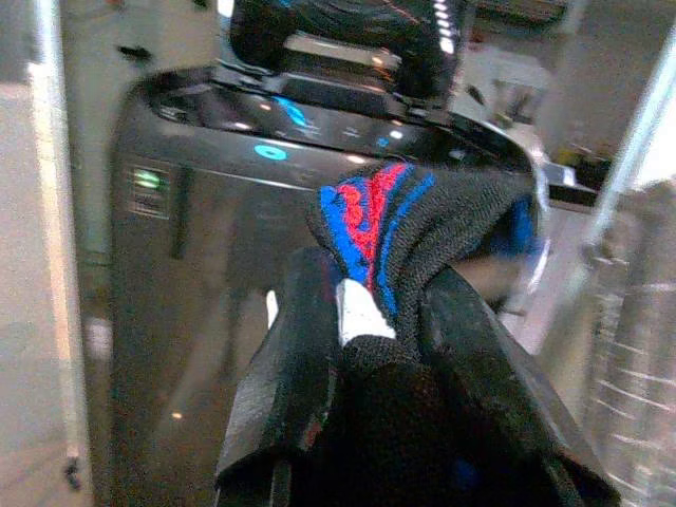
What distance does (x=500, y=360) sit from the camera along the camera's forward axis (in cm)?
6.3

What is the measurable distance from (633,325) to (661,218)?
0.099 metres

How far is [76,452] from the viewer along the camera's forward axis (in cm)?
59.8

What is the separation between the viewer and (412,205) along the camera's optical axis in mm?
91

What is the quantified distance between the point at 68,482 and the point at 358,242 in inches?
29.03

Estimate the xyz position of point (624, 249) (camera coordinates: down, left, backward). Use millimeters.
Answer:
(1, -240, -357)

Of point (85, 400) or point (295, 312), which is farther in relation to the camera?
point (85, 400)

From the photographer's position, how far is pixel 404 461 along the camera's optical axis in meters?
0.061

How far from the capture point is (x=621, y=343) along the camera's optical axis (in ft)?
1.152

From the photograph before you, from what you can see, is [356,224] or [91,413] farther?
[91,413]

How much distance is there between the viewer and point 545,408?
0.058 meters

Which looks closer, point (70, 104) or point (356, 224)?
point (356, 224)

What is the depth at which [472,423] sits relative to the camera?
60 mm

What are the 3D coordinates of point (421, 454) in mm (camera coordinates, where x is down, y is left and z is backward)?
(30, -12, -62)

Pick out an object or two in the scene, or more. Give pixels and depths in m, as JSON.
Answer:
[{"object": "dark knitted garment", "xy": [407, 218], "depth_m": 0.089}]

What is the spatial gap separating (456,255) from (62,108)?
0.508 m

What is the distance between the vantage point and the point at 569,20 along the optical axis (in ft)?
3.399
